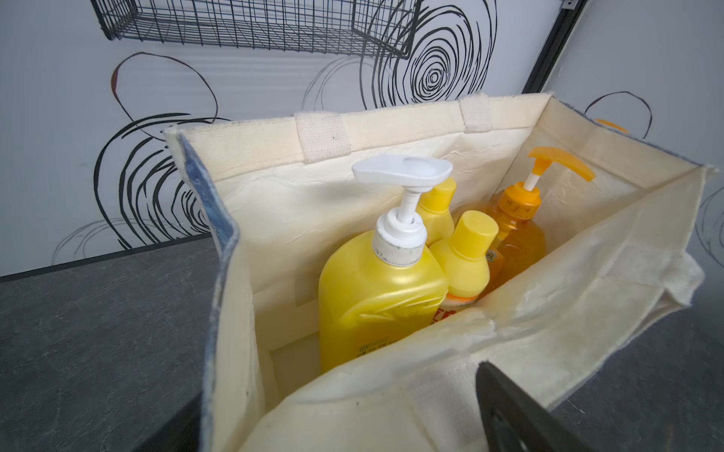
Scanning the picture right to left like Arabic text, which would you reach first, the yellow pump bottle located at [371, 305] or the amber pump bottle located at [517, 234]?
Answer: The amber pump bottle.
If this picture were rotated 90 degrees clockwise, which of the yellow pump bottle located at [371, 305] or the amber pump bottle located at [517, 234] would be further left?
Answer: The yellow pump bottle.
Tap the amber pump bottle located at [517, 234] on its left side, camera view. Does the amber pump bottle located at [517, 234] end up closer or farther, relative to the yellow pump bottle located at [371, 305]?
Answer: Farther.
